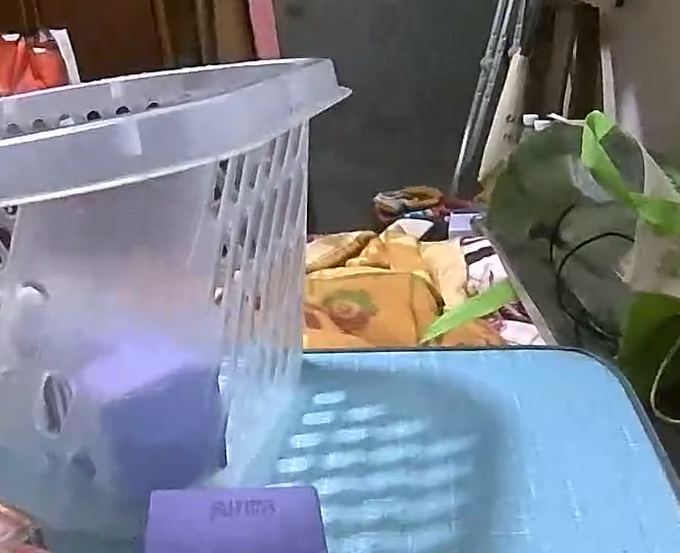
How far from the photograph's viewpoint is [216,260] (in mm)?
207

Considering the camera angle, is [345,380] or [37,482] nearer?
[37,482]

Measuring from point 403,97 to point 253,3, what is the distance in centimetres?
60.4

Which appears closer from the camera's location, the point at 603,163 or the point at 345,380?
the point at 345,380

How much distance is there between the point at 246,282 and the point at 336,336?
610 mm

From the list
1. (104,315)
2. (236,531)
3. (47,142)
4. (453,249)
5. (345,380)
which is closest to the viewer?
(236,531)

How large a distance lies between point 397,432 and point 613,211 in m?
0.670

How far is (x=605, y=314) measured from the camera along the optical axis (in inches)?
35.02

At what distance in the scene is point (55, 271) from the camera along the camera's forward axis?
183mm

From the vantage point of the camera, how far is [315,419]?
28.4 cm

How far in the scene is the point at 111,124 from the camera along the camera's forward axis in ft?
0.528

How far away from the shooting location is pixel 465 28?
2.501 meters

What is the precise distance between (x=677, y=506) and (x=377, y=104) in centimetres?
245.3

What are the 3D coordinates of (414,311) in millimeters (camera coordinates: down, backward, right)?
(40, -889, 87)

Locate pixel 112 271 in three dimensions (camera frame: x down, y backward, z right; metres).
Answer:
(-0.002, -0.185, -0.057)

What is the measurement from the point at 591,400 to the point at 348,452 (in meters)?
0.102

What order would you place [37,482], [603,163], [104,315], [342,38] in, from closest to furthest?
[104,315] → [37,482] → [603,163] → [342,38]

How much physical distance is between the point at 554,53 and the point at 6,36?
5.346 ft

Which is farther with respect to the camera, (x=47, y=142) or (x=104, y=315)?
(x=104, y=315)

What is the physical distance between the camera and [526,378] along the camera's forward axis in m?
0.306

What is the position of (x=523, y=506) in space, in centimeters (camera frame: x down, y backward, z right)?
(7.0, -22.6, 5.9)

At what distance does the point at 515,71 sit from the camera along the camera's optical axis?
165.6 centimetres

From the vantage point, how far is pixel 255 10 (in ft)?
8.271
